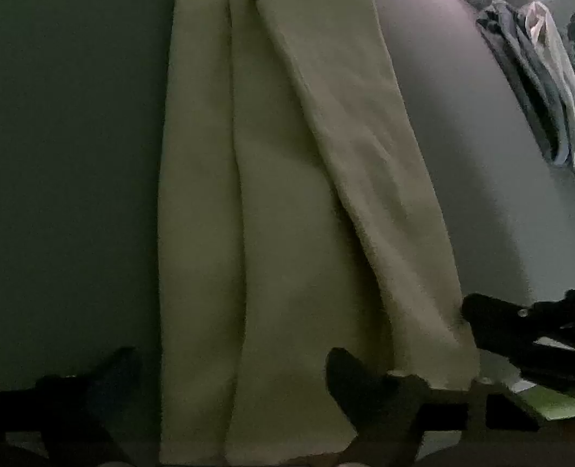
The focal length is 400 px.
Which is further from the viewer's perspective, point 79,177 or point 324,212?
point 324,212

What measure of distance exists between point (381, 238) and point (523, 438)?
0.159 m

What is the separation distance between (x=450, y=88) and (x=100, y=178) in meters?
0.348

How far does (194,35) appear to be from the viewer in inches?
8.62

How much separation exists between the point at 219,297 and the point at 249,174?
6.2cm

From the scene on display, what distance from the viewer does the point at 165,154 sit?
0.181 meters

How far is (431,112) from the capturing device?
326 millimetres

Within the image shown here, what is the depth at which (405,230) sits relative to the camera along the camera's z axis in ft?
0.777

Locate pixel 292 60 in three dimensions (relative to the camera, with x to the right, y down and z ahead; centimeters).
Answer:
(0.5, -10.3, 22.8)

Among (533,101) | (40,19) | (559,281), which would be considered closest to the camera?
(40,19)

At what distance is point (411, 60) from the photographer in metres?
0.350

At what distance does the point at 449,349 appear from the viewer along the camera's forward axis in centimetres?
21.0

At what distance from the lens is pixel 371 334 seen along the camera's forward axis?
20.2cm

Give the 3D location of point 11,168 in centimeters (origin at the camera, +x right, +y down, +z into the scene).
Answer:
(-11.4, -3.0, 14.2)

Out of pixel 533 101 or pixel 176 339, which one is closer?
pixel 176 339

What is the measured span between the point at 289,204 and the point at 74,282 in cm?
10.6

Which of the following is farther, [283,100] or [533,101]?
[533,101]

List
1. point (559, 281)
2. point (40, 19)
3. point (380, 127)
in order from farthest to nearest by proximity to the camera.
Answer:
1. point (559, 281)
2. point (380, 127)
3. point (40, 19)

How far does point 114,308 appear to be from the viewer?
147 millimetres

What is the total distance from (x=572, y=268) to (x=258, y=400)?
45.2cm

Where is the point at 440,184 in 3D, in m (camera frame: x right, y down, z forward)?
(0.114, -0.037, 0.287)

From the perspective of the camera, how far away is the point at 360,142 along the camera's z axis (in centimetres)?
24.2
